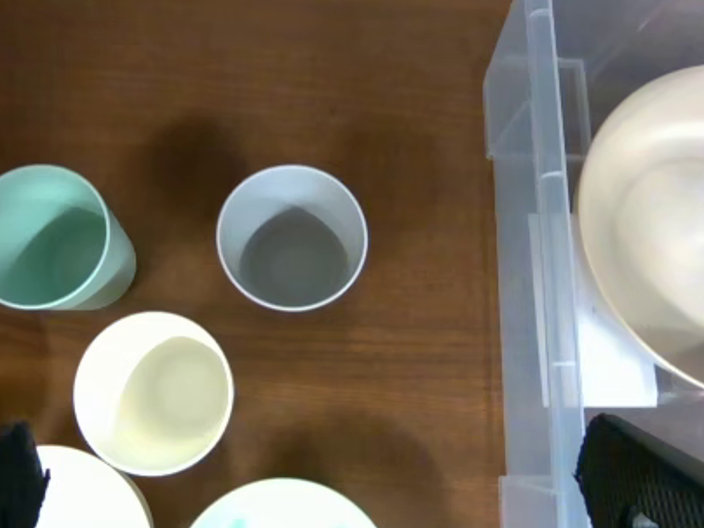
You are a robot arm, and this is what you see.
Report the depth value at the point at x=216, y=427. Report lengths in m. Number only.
0.300
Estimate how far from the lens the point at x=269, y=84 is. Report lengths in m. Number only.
0.399
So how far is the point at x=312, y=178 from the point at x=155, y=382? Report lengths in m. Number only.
0.161
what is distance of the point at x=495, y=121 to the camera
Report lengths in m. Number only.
0.378
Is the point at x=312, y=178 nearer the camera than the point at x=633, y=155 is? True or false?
true
